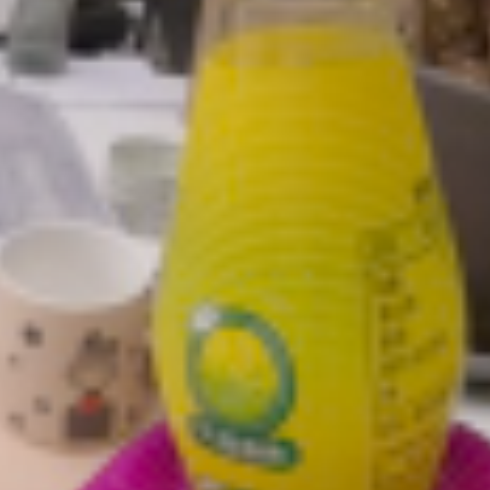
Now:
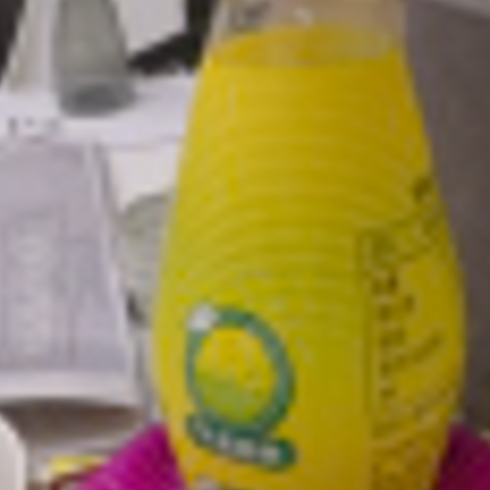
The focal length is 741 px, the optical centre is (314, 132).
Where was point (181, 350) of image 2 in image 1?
moved
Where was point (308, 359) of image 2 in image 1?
moved
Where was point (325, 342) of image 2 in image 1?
moved
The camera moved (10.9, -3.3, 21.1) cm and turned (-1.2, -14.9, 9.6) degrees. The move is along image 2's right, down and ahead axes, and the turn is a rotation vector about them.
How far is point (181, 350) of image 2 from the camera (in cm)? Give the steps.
In image 1: it moved, so can't triangulate
Estimated depth ≈ 10.6 cm
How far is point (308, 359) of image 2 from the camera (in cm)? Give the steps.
In image 1: it moved, so can't triangulate
Estimated depth ≈ 9.9 cm
